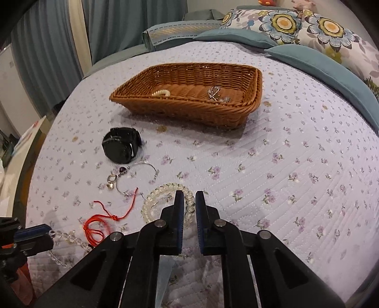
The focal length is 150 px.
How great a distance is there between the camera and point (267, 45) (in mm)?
492

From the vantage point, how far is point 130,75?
49.5 cm

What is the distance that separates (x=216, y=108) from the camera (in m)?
0.169

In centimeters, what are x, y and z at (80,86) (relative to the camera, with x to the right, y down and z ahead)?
(-61.4, -40.6, 58.5)

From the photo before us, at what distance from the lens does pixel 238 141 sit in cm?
20.5

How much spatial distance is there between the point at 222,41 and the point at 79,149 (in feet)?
3.090

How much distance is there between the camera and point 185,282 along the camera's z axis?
0.321ft

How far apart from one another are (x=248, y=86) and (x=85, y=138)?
367 mm

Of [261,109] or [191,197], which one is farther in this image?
[261,109]

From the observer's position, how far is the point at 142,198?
16.6cm

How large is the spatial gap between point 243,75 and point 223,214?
28.5 centimetres

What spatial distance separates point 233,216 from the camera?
137mm

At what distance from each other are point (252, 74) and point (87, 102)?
49.8 cm

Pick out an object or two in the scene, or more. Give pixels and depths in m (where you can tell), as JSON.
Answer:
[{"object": "red cord", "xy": [115, 218]}, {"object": "brown wicker basket", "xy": [189, 78], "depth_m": 0.323}, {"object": "flowered quilt", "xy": [284, 165], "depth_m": 0.164}, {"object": "black watch", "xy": [120, 147], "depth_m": 0.188}, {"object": "silver chain bracelet", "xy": [137, 178]}]

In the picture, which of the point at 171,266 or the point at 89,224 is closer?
the point at 171,266

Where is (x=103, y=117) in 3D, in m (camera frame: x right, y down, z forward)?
(-0.205, -0.097, 0.298)

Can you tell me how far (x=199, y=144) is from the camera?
213 mm

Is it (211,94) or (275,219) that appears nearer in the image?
(275,219)
